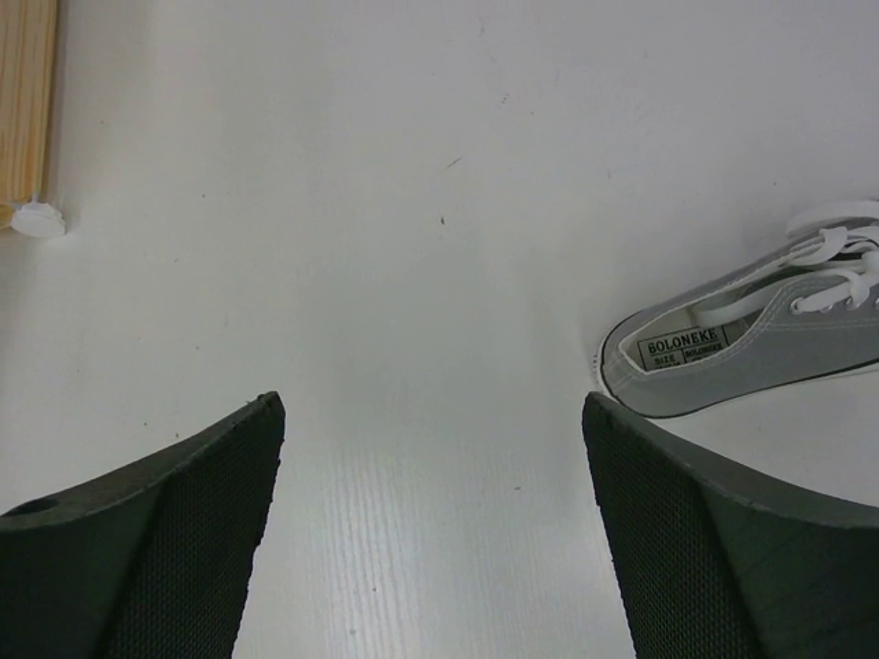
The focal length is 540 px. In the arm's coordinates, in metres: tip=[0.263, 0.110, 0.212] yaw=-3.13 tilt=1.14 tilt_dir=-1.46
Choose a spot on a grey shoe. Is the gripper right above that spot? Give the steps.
Grey shoe: at (791, 319)
Spot straight below the gripper: (499, 446)
Offset right in the picture ≈ 0.154 m
Offset up in the picture ≈ 0.055 m
Picture right, in the arm's axes = (cos(yaw), sin(yaw)) = (cos(-3.13), sin(-3.13)) = (-1.000, -0.012)
Picture up, in the arm's axes = (-sin(yaw), cos(yaw)) = (0.012, -1.000)
Move = offset right · picture right + offset up · picture up = 0.154 · (-1.000, -0.012) + 0.055 · (0.012, -1.000) = (-0.153, -0.057) m
Goal = tip + move = (0.263, 0.110) + (-0.153, -0.057) = (0.110, 0.053) m
Length of the move = √((-0.153)² + (-0.057)²) = 0.163 m
Lined up (within 0.02 m)? 0.163 ≥ 0.02, so no
